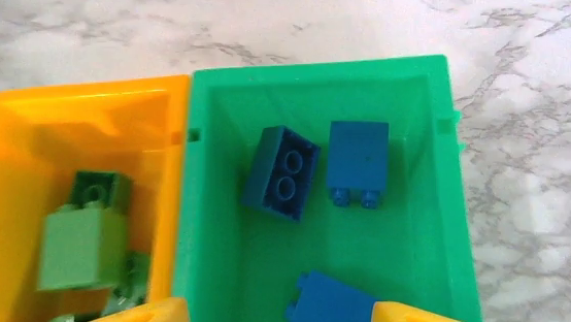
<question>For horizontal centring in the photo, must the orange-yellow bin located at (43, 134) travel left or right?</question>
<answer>right</answer>
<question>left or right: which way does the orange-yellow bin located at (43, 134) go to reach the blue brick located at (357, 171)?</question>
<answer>right</answer>
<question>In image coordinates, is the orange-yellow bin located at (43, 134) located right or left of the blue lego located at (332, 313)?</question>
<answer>left</answer>
